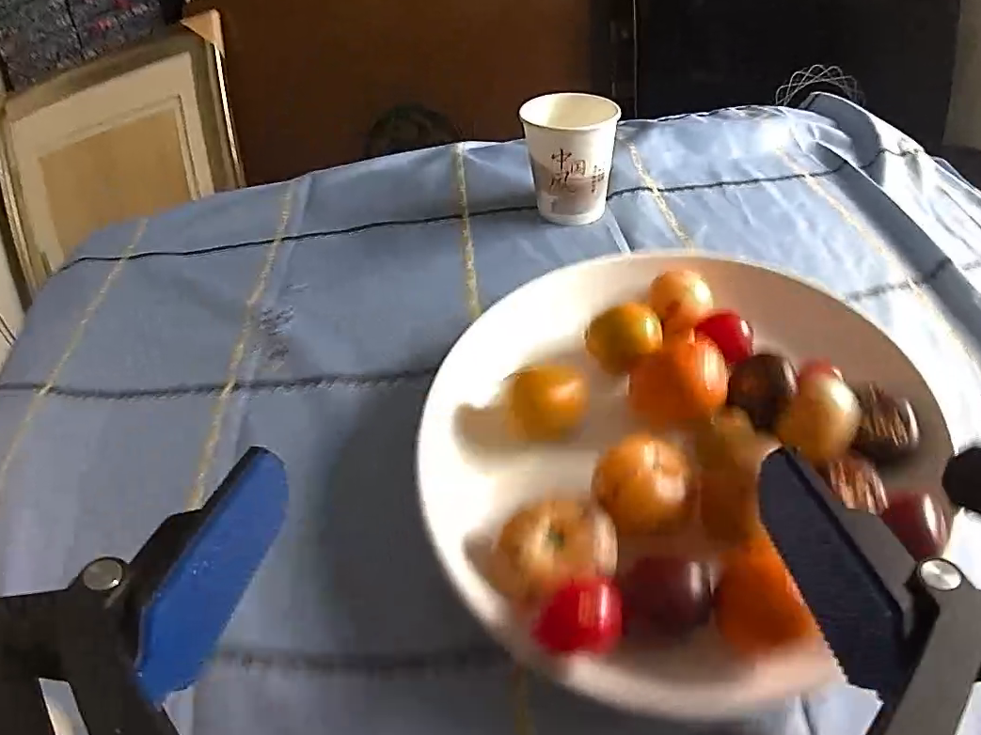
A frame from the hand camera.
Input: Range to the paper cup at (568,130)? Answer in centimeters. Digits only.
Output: 37.7
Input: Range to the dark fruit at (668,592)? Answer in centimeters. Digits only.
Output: 17.3
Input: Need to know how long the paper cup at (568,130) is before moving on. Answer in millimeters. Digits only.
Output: 102
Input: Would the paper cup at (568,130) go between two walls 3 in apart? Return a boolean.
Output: True
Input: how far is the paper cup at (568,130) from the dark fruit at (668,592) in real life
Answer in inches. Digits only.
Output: 11.6
